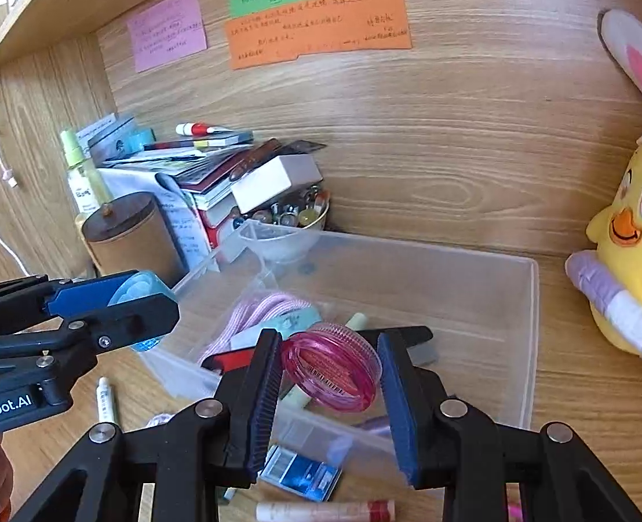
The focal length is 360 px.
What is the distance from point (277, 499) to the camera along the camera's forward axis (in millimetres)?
194

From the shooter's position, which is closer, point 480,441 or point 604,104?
point 480,441

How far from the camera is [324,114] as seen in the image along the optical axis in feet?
1.190

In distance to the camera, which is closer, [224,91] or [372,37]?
[372,37]

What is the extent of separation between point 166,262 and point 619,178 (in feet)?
1.568

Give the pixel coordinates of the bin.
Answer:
(528, 333)

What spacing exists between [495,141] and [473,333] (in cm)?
18.1

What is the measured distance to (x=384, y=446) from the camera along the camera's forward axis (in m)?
0.148

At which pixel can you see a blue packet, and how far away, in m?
(302, 475), 0.201 m

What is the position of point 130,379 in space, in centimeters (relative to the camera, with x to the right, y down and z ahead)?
(-18.3, 11.5, 29.6)

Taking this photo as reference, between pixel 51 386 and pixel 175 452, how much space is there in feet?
0.203

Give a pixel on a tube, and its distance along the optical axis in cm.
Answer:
(325,511), 17.2 cm

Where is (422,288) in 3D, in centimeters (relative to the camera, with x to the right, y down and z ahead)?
(8.4, 2.3, 28.7)

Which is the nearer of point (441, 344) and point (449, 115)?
point (441, 344)

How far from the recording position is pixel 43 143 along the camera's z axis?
0.382 metres

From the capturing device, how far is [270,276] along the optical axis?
0.365 m

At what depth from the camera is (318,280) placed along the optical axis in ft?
1.122

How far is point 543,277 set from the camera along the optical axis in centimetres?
31.0

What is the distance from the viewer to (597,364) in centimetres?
21.6

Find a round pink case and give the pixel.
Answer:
(332, 372)

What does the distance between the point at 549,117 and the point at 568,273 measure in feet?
0.468
